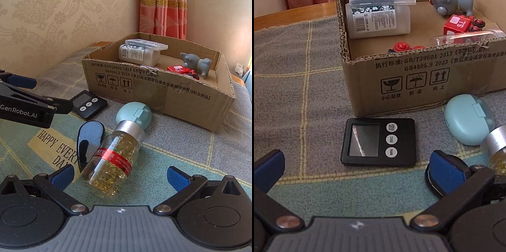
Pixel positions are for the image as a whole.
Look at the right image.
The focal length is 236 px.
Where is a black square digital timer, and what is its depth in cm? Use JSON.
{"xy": [379, 142], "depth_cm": 21.9}
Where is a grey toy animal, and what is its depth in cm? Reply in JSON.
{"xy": [452, 1], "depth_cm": 33.0}
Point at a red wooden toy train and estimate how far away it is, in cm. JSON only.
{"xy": [459, 25], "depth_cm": 27.8}
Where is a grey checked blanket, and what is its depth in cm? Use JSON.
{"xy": [271, 87], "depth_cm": 29.0}
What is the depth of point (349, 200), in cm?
19.1
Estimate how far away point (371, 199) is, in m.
0.189
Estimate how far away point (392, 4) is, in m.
0.292
